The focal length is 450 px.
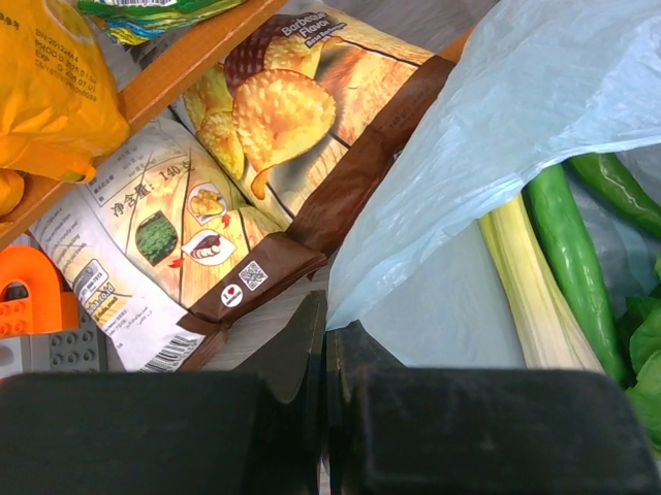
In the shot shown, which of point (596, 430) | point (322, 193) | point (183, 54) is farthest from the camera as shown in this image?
point (322, 193)

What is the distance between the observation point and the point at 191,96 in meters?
0.305

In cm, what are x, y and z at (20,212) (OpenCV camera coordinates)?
(-16.1, -1.8, 23.0)

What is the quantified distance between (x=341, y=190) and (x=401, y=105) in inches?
2.67

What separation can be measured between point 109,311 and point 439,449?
0.999ft

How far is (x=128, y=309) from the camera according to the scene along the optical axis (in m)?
0.289

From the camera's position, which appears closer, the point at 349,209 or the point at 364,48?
the point at 364,48

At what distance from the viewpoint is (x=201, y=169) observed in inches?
11.78

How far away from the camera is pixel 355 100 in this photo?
0.278m

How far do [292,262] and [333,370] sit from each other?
8.35 inches

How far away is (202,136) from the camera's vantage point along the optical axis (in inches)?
12.52

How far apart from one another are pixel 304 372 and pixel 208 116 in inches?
10.41

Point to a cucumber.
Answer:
[571, 259]

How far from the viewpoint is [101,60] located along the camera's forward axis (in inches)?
8.51

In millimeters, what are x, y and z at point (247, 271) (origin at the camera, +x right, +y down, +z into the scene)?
(-55, 16, 295)

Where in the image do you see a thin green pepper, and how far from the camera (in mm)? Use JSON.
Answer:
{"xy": [649, 211], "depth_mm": 254}

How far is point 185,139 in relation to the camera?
12.13 inches

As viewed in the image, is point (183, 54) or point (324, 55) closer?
point (183, 54)

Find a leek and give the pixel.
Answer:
[526,290]

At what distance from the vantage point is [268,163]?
300mm
